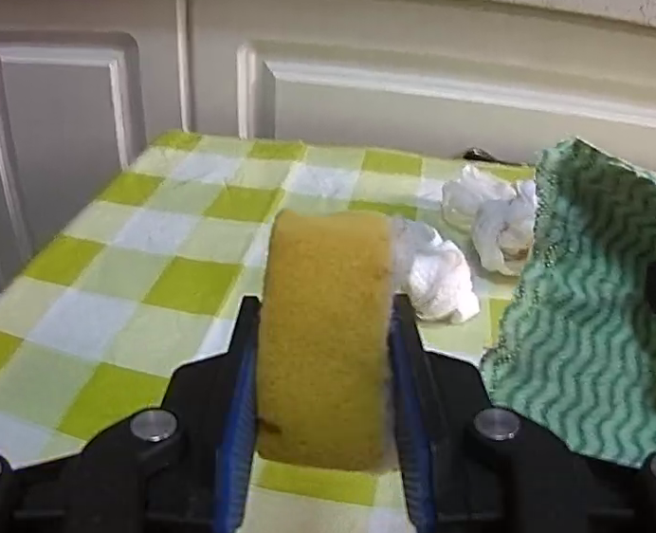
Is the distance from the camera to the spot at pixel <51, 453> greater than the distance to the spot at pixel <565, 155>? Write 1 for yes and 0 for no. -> 1
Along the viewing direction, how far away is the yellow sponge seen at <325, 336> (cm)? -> It's about 10.5 centimetres away.
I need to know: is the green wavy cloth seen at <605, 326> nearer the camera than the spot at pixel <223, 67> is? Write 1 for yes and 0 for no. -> 1
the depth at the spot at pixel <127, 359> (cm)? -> Its depth is about 33.0 centimetres.
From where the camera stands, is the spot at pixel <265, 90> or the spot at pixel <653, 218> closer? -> Closer: the spot at pixel <653, 218>
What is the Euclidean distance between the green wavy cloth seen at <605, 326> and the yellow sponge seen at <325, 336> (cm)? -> Approximately 10.2 centimetres.
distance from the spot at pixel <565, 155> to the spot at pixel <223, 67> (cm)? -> That's roughly 49.5 centimetres.
